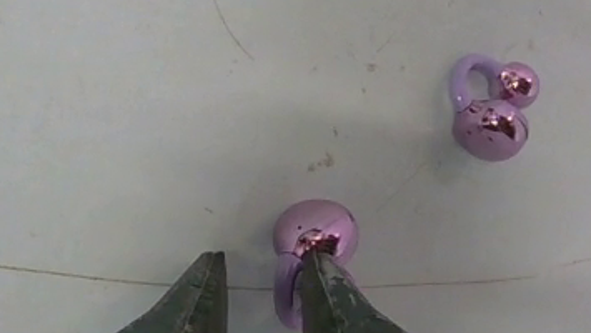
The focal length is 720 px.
What is the true length of the earbud located at x=488, y=122, not its size in pixels? (Unit: metres) Reply in plain English.
around 0.027 metres

How much is the width of the earbud located at x=488, y=122? (Unit: metres) Reply in plain English.
Just about 0.018 metres.

What's the distance to the earbud located at x=488, y=122 from the camera position? (Unit: metres) Reply in plain English.
That's 0.182 metres.

